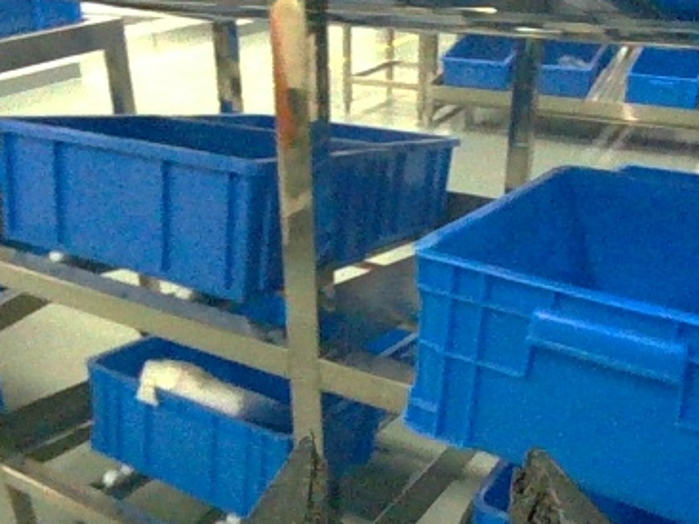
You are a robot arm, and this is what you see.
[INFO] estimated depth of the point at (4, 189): 1.082 meters
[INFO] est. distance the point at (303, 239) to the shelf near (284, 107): 0.129 meters
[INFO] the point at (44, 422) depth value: 1.364 meters
